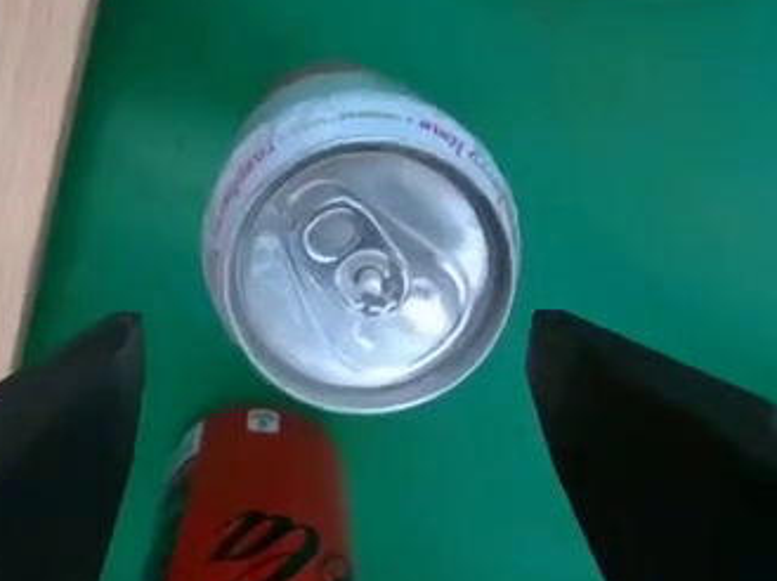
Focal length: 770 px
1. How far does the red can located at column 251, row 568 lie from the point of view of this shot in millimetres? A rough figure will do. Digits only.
202
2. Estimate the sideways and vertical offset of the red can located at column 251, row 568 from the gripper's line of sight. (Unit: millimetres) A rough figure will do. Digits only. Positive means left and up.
+18, -100
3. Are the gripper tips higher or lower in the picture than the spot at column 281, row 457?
higher
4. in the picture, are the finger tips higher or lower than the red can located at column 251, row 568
higher
